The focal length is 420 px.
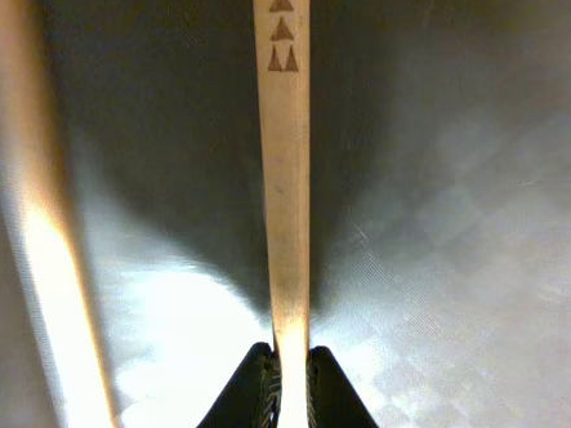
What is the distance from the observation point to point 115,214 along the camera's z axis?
0.279 feet

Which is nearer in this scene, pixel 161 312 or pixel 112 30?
pixel 112 30

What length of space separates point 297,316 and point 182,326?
0.028m

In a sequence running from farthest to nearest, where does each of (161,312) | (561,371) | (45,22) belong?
(561,371) → (161,312) → (45,22)

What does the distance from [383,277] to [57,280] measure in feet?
0.237

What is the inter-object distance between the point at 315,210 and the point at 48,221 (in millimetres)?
53

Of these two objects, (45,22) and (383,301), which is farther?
(383,301)

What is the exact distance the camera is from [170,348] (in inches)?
4.09

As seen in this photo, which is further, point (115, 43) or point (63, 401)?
point (63, 401)

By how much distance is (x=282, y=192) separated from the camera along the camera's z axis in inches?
3.33

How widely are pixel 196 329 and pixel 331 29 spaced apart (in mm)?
73

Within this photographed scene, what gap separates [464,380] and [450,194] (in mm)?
62

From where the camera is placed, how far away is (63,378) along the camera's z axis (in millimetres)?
104

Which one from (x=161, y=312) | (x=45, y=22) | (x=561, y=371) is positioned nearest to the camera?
(x=45, y=22)

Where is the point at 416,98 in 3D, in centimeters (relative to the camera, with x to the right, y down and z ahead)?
(2.5, -2.2, 7.8)

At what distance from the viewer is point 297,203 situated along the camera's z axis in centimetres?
8.6

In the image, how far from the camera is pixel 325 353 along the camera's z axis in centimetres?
8.6

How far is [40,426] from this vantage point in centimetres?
11.1

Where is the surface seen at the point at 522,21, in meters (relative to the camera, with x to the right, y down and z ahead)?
(0.042, -0.034, 0.072)

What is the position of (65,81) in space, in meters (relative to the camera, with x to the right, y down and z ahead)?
(-0.038, -0.023, 0.072)

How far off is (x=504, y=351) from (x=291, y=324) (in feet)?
0.201

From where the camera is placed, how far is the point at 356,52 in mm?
73

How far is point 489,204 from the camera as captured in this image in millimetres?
90
